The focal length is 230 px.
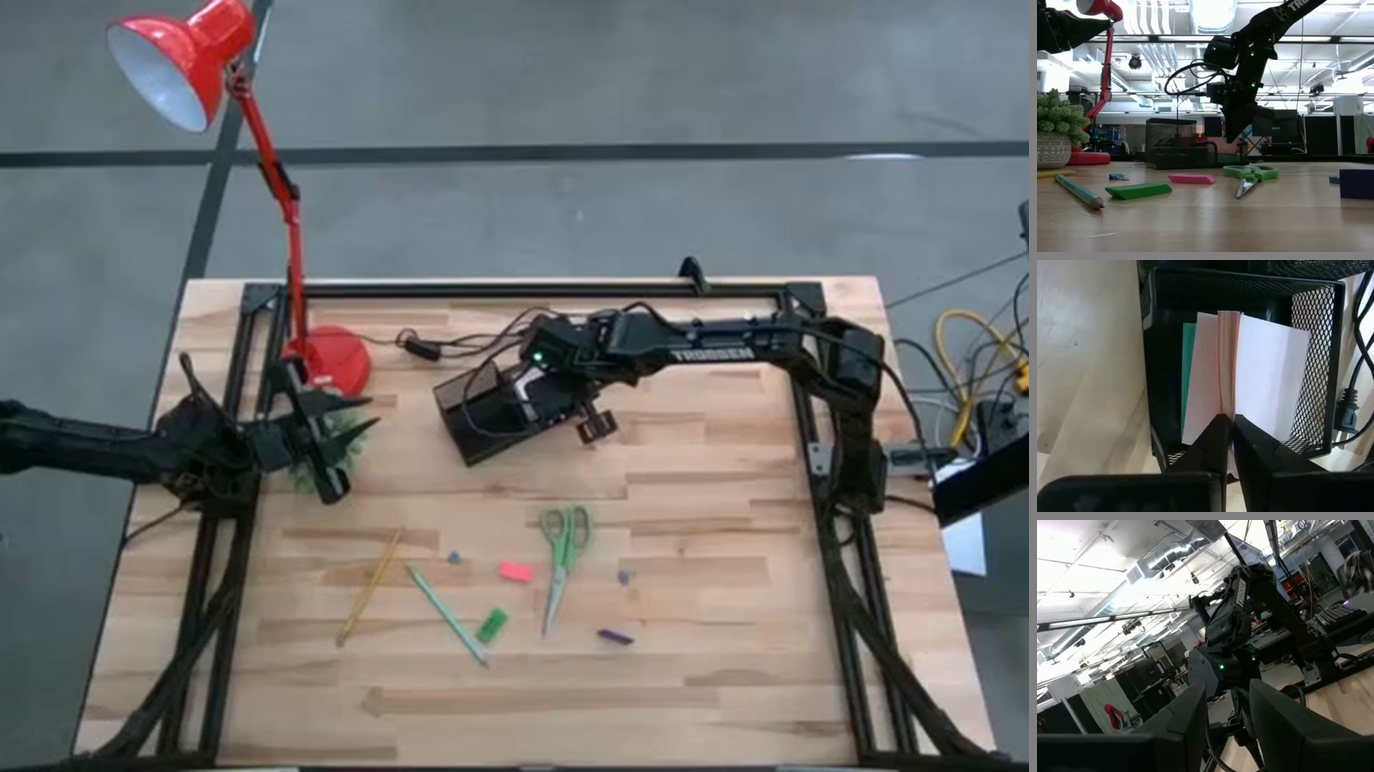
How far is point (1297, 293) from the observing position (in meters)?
0.15

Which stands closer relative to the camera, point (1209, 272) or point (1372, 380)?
point (1209, 272)

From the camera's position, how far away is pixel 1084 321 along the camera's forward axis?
129 mm

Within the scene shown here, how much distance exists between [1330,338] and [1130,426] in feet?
0.45

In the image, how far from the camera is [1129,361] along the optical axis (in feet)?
0.46

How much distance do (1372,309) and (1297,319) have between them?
0.09 meters

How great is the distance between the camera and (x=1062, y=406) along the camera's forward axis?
0.13m

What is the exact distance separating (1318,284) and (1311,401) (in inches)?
2.86

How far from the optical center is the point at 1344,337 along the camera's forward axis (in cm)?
19.1

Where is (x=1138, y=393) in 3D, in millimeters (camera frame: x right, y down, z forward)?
(-42, 5, 147)

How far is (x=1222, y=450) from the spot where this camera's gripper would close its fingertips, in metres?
0.04

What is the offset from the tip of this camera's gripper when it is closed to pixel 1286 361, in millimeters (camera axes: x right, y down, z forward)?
(37, -33, 34)

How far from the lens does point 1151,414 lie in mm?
151

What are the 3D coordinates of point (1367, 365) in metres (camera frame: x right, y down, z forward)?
(0.149, -0.019, 0.204)

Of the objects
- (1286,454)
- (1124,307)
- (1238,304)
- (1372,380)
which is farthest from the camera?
(1372,380)

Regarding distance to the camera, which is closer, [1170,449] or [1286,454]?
[1286,454]

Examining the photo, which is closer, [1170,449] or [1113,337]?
[1113,337]

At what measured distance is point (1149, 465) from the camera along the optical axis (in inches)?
6.22

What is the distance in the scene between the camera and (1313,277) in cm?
12.7

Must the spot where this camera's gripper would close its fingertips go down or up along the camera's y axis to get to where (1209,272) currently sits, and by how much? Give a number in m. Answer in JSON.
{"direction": "up", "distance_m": 0.068}

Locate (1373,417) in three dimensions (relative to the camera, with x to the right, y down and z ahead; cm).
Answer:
(13.8, 2.6, 18.2)

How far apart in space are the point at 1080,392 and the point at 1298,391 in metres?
0.14

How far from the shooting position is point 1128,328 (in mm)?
137

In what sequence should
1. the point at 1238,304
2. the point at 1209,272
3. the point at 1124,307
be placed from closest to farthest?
the point at 1209,272
the point at 1124,307
the point at 1238,304

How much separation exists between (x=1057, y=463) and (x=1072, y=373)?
2.18 inches

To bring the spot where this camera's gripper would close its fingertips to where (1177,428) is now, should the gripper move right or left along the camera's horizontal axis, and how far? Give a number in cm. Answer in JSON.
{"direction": "left", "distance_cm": 3.3}
